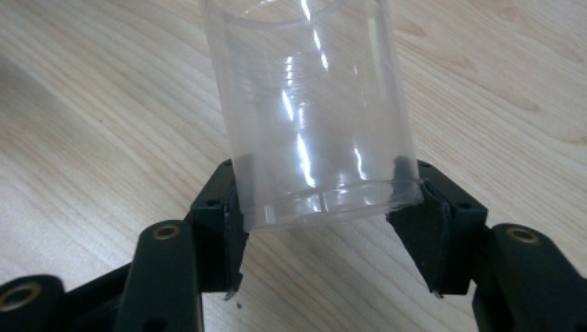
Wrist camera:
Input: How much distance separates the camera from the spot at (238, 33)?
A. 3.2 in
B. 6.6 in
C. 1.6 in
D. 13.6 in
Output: A
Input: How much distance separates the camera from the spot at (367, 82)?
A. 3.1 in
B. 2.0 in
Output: A
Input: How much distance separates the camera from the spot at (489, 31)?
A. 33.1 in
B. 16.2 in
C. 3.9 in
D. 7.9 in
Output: D
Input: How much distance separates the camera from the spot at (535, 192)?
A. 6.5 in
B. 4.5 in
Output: A
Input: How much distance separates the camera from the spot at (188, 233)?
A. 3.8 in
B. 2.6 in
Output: B
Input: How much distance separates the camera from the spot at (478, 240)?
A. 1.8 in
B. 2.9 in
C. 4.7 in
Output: B
